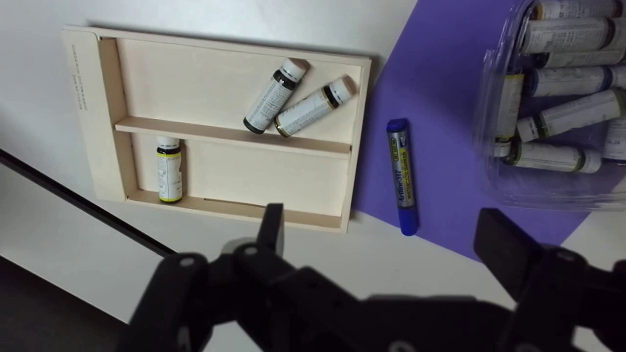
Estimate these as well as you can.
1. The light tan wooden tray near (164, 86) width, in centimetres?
~18 centimetres.
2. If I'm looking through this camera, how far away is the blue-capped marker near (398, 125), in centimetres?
~34 centimetres.
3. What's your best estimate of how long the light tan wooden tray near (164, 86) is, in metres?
~0.28 metres.
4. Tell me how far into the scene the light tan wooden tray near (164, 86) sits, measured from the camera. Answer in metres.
~0.37 metres.
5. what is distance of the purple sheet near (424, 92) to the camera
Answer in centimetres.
~34 centimetres.
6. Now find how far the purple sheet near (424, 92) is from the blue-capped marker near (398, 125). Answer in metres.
~0.04 metres.
